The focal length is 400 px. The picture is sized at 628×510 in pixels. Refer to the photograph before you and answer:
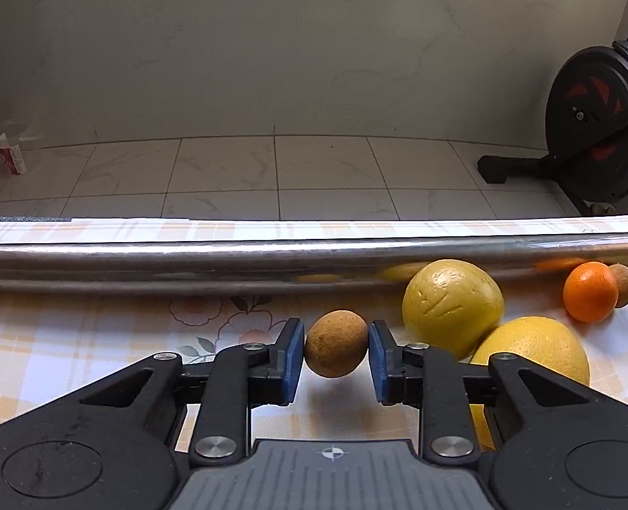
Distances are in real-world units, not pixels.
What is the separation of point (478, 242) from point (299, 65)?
1025mm

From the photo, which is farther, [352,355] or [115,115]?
[115,115]

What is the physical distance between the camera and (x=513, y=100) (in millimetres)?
1194

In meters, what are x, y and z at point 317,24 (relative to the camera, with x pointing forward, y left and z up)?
(0.981, -0.003, 0.635)

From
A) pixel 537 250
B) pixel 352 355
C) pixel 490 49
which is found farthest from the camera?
pixel 490 49

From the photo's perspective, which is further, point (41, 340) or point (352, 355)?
point (41, 340)

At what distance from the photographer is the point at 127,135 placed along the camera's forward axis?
45.54 inches

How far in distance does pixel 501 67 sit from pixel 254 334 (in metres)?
1.288

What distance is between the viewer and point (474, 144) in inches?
51.80

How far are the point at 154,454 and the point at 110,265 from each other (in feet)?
0.489

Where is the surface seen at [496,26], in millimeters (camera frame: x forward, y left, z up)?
(997, -558, 701)

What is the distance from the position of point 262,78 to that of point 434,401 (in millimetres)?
1161

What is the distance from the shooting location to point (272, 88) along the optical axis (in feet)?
3.658

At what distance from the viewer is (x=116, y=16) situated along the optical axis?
2.880 feet

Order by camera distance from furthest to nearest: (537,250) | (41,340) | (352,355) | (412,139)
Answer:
(412,139), (537,250), (41,340), (352,355)

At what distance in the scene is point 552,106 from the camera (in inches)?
42.17

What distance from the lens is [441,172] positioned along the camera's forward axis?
3.854 ft

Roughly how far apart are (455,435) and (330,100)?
47.65 inches

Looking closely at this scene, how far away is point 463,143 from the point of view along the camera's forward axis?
131.0cm

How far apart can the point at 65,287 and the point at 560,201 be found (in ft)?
4.456

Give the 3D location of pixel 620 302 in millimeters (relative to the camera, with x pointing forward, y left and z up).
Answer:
(202, -195, -34)

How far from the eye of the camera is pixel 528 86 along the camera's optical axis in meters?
1.156

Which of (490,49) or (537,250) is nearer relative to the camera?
(537,250)
